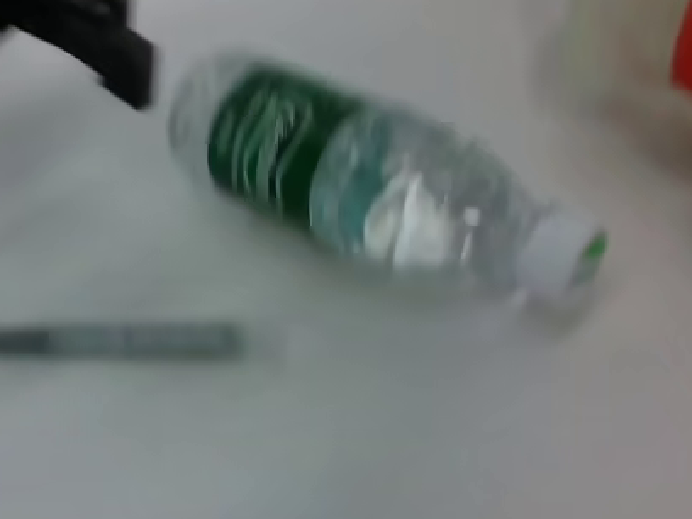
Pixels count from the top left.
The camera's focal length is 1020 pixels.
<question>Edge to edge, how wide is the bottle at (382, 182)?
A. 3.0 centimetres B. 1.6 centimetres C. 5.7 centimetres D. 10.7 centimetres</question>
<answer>C</answer>
